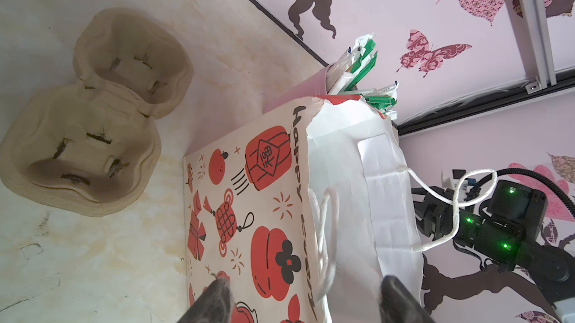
Input: Estimate the sideways and vertical offset of the beige pulp carrier at (87, 114) from the gripper's line of sight.
A. 8.5 inches right; 0.3 inches up
B. 8.5 inches left; 0.3 inches up
Output: B
Input: Where along the depth axis is the beige pulp carrier at (87, 114), counting from the camera?
A. 2.7 inches
B. 9.8 inches
C. 18.7 inches
D. 5.1 inches
Output: B
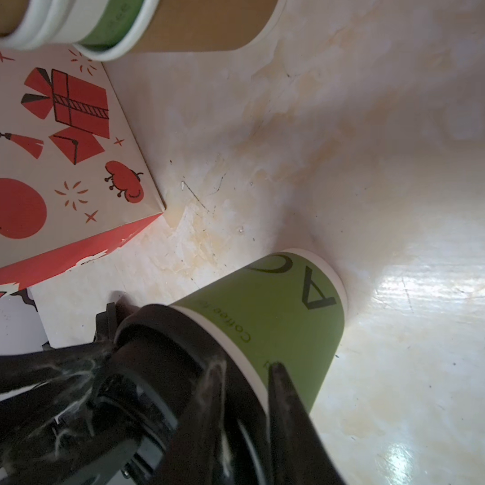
Input: Where along the depth axis is the lid at (160, 348), counting from the camera?
A. 4.3 inches
B. 7.2 inches
Output: A
